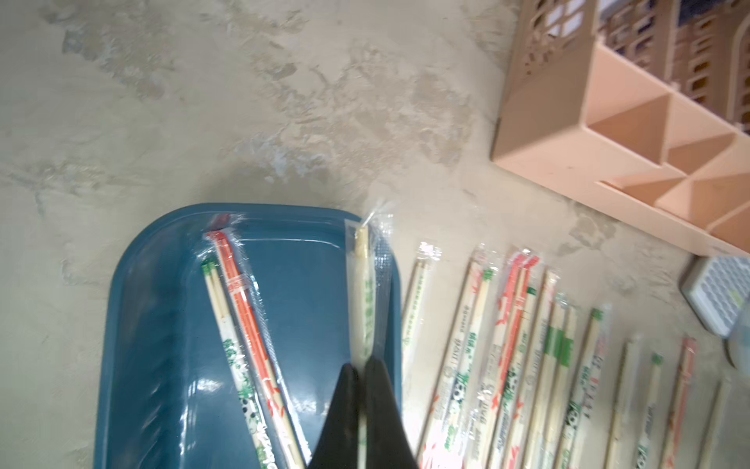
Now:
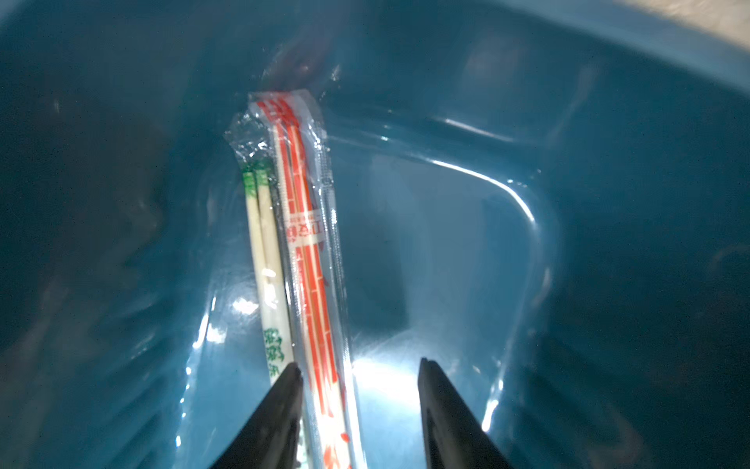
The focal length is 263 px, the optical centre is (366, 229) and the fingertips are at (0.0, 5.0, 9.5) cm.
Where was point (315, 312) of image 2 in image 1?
[249, 324]
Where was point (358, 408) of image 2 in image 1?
[280, 377]
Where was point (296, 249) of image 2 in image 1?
[234, 295]
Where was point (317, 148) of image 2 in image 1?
[238, 245]
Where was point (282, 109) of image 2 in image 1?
[218, 234]
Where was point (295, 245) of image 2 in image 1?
[233, 293]
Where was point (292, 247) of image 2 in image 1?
[232, 295]
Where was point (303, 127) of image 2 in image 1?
[230, 239]
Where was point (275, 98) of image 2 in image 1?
[214, 232]
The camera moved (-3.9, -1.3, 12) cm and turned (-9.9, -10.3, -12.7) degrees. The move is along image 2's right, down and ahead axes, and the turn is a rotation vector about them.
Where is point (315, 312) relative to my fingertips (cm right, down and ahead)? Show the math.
In image 1: (249, 324)
Lens distortion: small, but non-square pixels can throw off triangulation
Depth ~ 10.1 cm
Right of the camera ~ -2.0 cm
Down from the camera ~ 3.0 cm
Offset = (right, down, depth) - fingertips = (-2.0, 3.0, 10.1) - (0.0, 5.0, 9.5) = (-2.0, -2.0, 0.6) cm
Between the fingers? maybe
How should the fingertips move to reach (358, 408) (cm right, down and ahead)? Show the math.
In image 1: (280, 377)
Lens distortion: small
Corrected for the turn = (280, 377) rotated by (9.9, 10.3, 12.7) degrees = (312, 302)
Parallax in y = 302 - 408 = -106 px
Pixels from centre = 302 - 229 = 73 px
Depth = (focal length * move down - pixels from centre * move ahead) / parallax = (263 * (-1.3) - 73 * 12) / (-106) = (-341.9 - 876) / (-106) = -1217.9 / (-106) = 11.5 cm
Right of the camera ~ -0.4 cm
Down from the camera ~ 7.3 cm
Offset = (right, down, depth) - fingertips = (-0.4, 7.3, 11.5) - (0.0, 5.0, 9.5) = (-0.4, 2.3, 2.0) cm
Between the fingers? no
